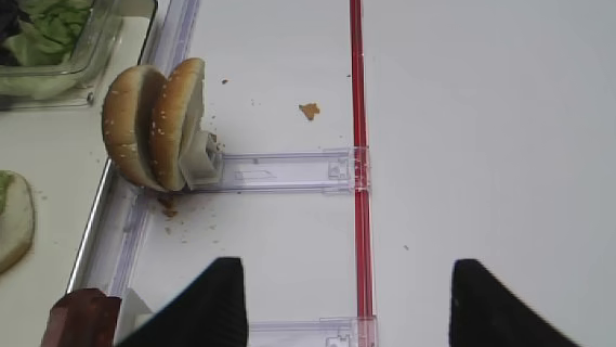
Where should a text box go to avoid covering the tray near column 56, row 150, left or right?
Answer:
right
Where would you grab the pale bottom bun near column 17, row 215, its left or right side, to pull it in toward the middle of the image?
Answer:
right
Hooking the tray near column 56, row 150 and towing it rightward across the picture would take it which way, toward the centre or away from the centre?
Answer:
toward the centre
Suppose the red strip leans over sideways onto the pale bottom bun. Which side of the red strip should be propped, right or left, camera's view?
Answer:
left
